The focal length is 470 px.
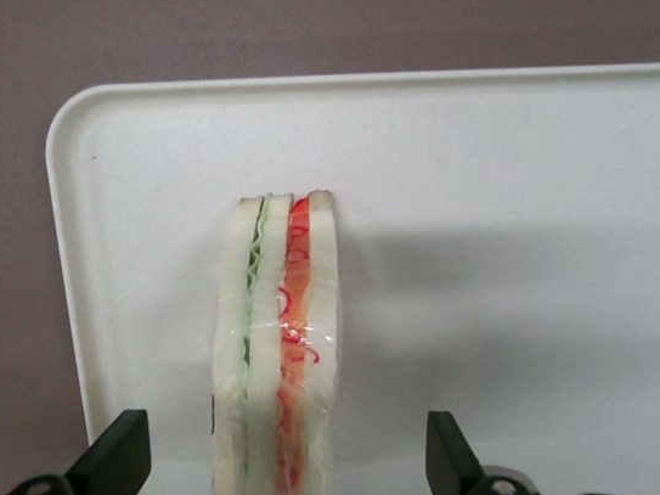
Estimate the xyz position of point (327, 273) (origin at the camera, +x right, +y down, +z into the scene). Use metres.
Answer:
(-0.001, 0.011, 0.201)

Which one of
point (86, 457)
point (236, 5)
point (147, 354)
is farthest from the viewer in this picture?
point (147, 354)

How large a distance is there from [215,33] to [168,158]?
63 millimetres

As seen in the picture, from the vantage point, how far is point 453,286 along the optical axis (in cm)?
24.4

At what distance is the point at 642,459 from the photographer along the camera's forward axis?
0.855ft

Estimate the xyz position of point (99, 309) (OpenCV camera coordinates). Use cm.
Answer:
(-12.0, 3.2, 24.3)

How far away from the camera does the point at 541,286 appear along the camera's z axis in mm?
245

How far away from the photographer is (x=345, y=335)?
247 millimetres

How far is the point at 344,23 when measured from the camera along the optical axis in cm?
22.6

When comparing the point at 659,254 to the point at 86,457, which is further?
the point at 659,254

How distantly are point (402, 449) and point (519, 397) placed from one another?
0.070 m

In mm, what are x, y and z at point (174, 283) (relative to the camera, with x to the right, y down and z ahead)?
(-80, 19, 242)

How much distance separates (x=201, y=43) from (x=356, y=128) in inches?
3.31

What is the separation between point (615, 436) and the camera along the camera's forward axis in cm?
25.8

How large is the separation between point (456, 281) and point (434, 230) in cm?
2.9

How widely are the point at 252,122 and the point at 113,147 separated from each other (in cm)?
6.9

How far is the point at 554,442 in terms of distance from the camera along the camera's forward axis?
258 millimetres

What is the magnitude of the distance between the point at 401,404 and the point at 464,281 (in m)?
0.075

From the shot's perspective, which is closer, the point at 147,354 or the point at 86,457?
the point at 86,457

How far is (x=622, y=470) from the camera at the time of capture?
262mm

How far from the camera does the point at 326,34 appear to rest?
227 millimetres

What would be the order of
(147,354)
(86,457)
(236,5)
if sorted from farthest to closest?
(147,354) > (236,5) > (86,457)
